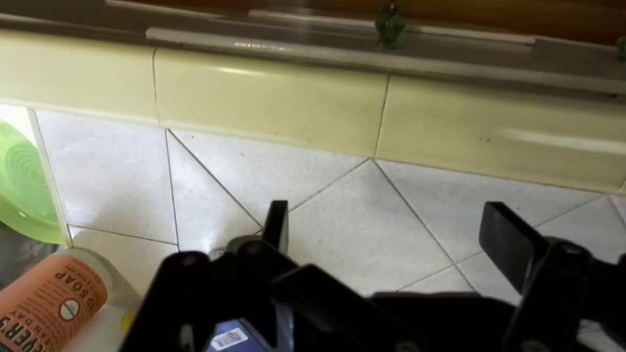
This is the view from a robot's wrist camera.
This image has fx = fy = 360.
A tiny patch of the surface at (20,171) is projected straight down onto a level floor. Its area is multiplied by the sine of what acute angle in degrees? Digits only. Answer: 87
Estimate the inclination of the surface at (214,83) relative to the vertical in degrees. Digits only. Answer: 90
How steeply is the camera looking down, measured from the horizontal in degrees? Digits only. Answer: 59
